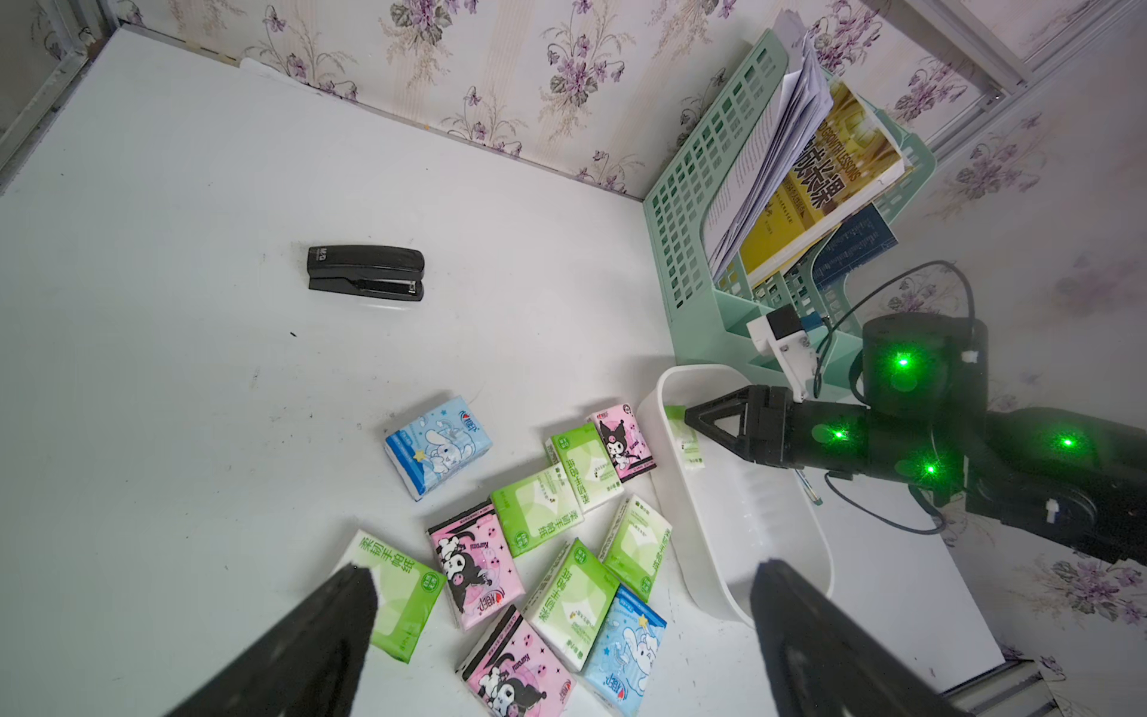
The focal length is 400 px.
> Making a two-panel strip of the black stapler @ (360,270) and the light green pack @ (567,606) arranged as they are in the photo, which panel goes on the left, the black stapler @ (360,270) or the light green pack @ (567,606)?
the black stapler
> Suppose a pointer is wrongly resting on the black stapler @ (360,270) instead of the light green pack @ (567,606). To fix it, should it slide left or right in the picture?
right
